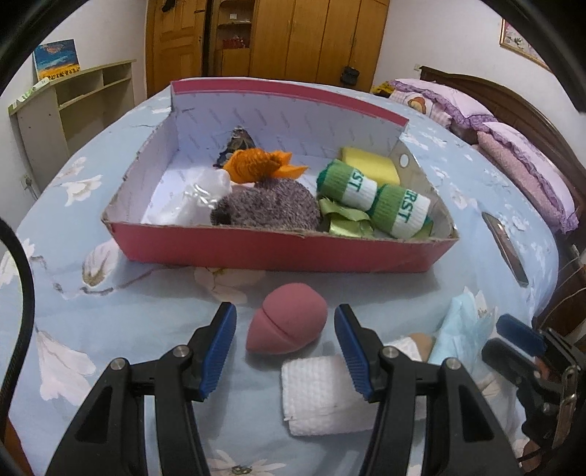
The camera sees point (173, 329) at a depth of 12.6 centimeters.
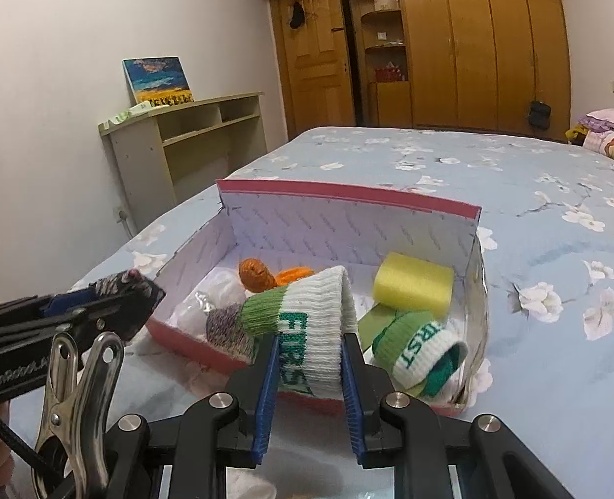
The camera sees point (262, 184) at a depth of 30.7 centimeters.
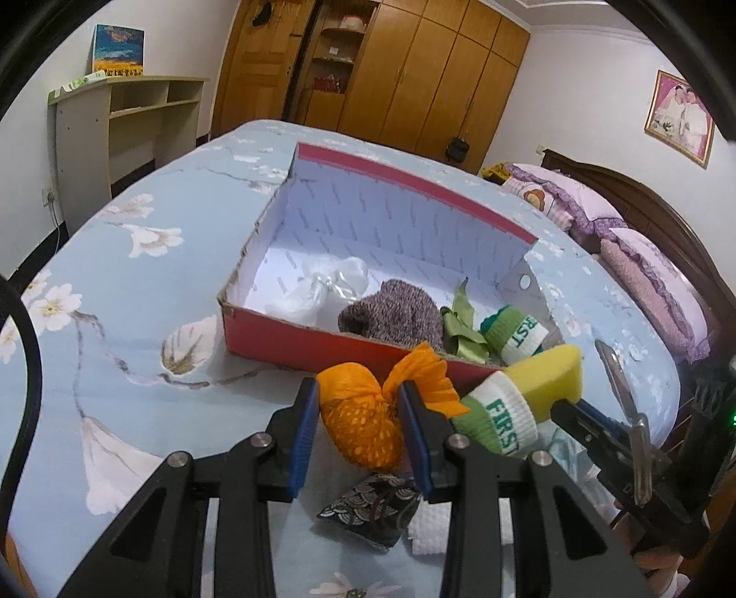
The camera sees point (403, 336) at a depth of 18.1 centimeters.
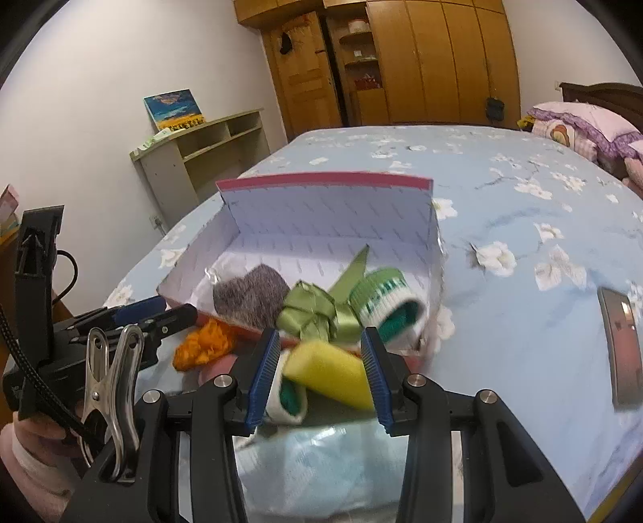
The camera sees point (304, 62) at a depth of 229.0 centimeters.
